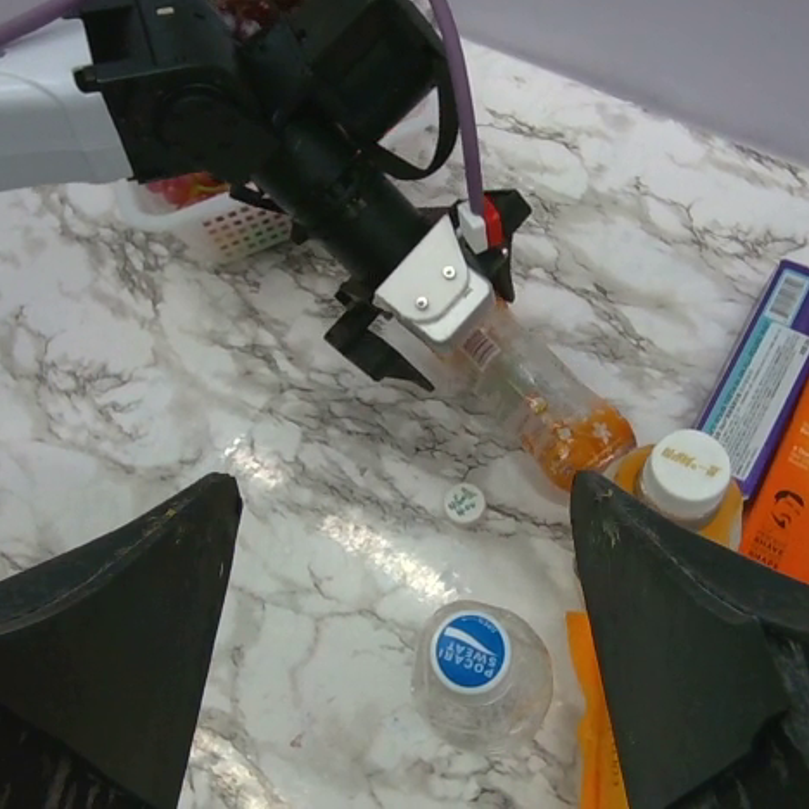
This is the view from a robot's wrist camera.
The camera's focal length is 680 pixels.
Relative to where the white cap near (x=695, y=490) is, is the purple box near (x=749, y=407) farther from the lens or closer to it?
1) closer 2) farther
2) farther
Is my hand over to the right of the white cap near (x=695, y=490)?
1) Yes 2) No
2) No
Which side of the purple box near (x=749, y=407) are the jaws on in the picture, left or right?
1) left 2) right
1) left
